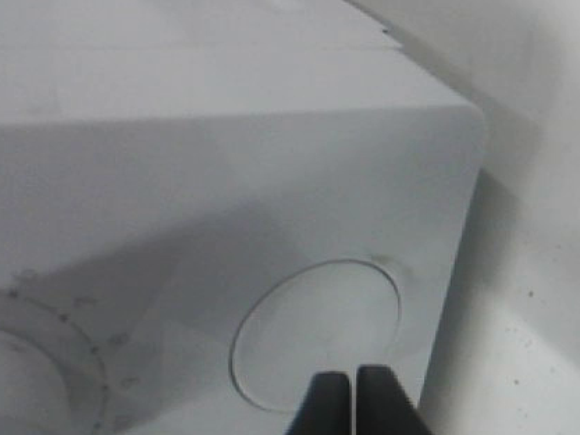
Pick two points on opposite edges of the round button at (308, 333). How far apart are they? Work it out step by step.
Actual size ~ 3.4 cm
Edges: (233, 375), (395, 287)
Size in pixels = sqrt((395 - 233)**2 + (375 - 287)**2) = 184 px
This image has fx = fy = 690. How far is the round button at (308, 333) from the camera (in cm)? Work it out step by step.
Distance = focal length * actual size / size in pixels = 690 * 3.4 / 184 = 12.8 cm
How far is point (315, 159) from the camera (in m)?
0.108
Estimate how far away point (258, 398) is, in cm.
12.7
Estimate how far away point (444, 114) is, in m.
0.117
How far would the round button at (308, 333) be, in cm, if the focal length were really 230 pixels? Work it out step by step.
Distance = focal length * actual size / size in pixels = 230 * 3.4 / 184 = 4.2 cm
